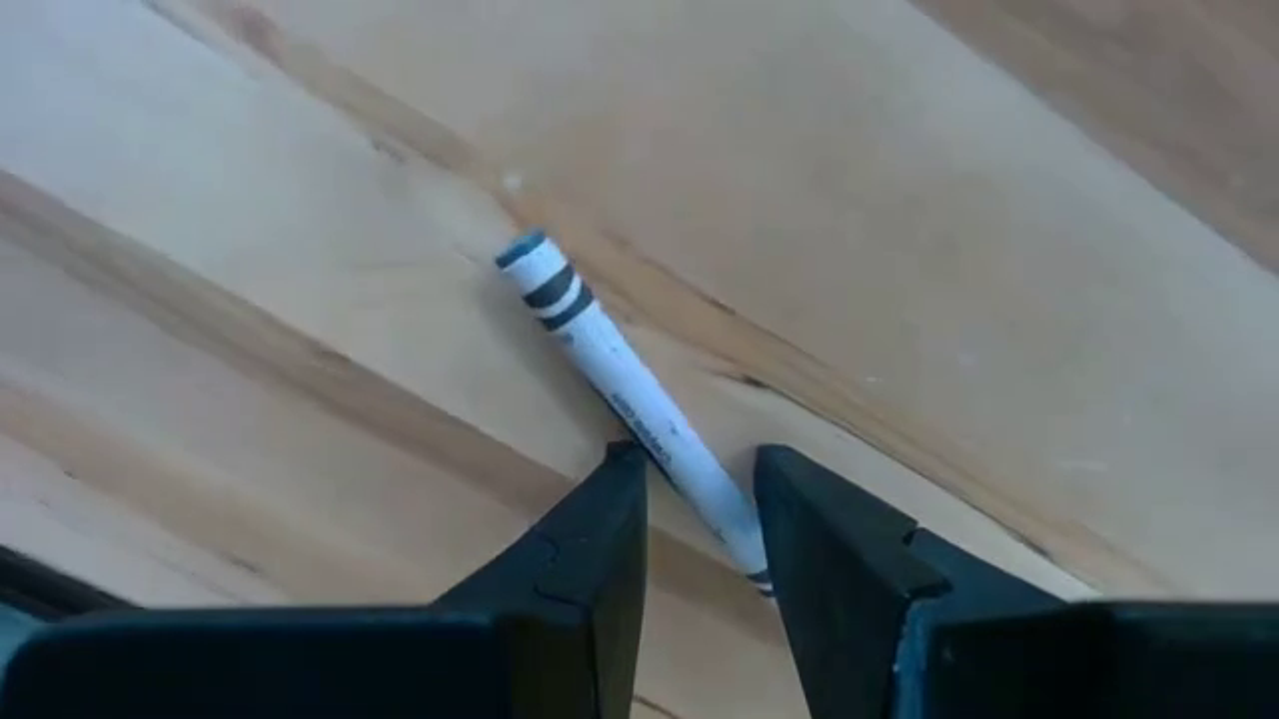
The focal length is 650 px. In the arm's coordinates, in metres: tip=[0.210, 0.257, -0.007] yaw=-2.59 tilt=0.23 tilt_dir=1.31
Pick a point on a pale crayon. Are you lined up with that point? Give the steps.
Pale crayon: pixel (602, 348)
Spot straight below the gripper: (714, 468)
Offset right in the picture ~ -0.018 m
Offset up in the picture ~ 0.023 m
Picture right, in the arm's axes = (cos(yaw), sin(yaw)) = (cos(-2.59), sin(-2.59)) = (-0.852, -0.524)
Picture up, in the arm's axes = (-sin(yaw), cos(yaw)) = (0.524, -0.852)
Move = offset right * picture right + offset up * picture up = -0.018 * (-0.852, -0.524) + 0.023 * (0.524, -0.852) = (0.027, -0.010) m
Target = tip + move = (0.210, 0.257) + (0.027, -0.010) = (0.237, 0.247) m
Distance to move = sqrt(0.027**2 + (-0.010)**2) = 0.029 m
Lined up (within 0.02 m)? 0.029 >= 0.02, so no
